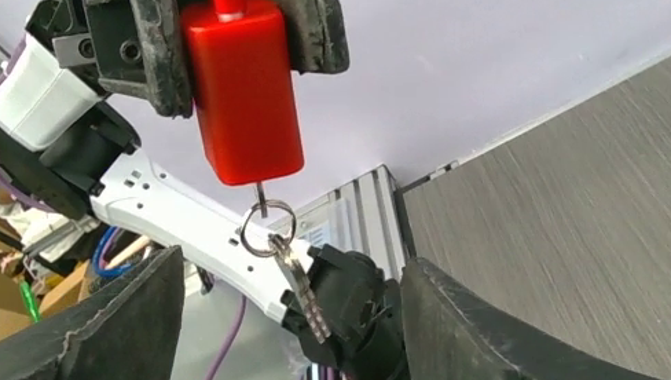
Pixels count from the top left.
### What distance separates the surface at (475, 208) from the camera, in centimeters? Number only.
67.2

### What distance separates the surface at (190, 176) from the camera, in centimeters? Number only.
81.4

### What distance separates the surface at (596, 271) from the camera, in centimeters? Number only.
53.4

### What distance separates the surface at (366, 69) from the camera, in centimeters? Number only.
73.9

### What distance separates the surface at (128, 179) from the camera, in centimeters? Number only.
50.8

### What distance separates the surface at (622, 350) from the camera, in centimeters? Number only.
47.3

